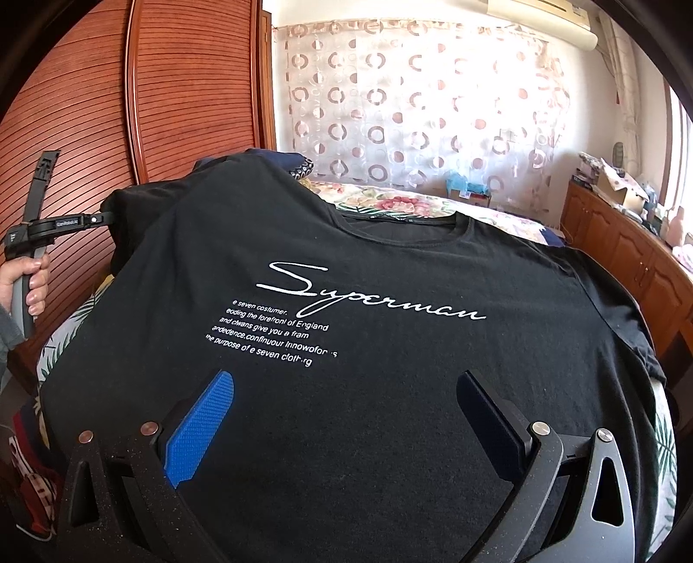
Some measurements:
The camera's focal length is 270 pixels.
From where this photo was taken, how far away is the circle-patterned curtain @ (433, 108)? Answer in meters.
~1.468 meters
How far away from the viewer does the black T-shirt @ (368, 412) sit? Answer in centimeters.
~16.1 centimeters
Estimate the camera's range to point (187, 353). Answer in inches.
~7.7 inches
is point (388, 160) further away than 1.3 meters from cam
Yes
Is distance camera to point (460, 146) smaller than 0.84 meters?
No
